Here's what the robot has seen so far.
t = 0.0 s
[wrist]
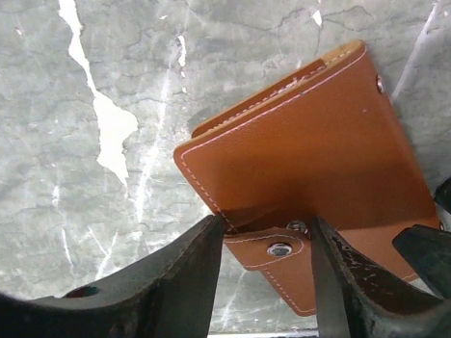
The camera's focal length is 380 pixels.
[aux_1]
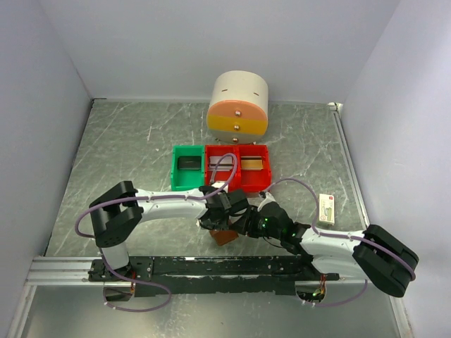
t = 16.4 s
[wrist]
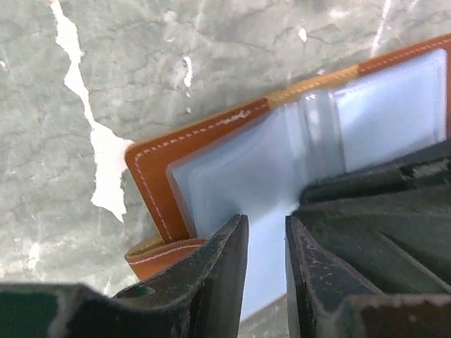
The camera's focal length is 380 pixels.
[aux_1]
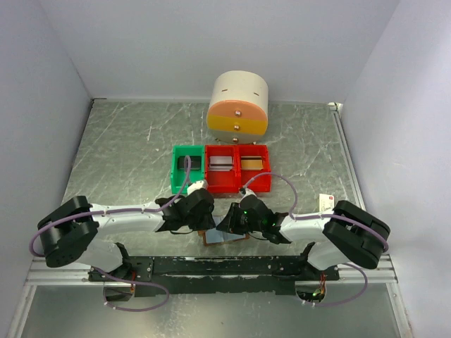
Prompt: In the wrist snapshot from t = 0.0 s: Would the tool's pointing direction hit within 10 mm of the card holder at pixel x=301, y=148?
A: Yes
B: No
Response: B

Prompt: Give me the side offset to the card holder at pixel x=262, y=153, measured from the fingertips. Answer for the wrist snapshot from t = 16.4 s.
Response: left 9 mm

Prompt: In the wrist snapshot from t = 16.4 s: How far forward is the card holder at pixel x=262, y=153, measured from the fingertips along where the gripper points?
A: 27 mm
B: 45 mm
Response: A

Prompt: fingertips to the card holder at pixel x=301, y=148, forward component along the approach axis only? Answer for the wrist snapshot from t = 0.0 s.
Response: 12 mm

